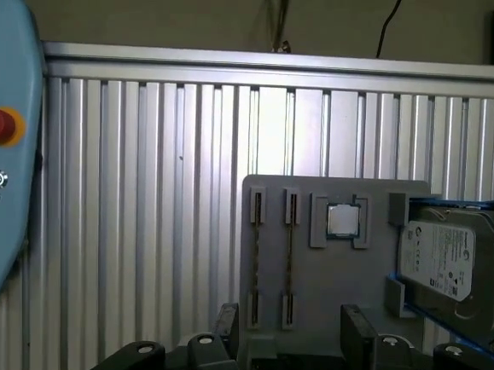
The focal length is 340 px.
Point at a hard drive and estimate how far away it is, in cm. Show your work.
Position in the image: (457, 272)
Edges: (455, 333), (471, 206)
Size in pixels = sqrt((471 - 455)^2 + (333 - 206)^2) = 128 px
True size ≈ 10.3 cm
Depth = focal length * true size / size in pixels = 340 * 10.3 / 128 = 27.4 cm
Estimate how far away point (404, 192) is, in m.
0.368
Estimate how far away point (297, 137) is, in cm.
36.5
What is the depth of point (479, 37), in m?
1.004
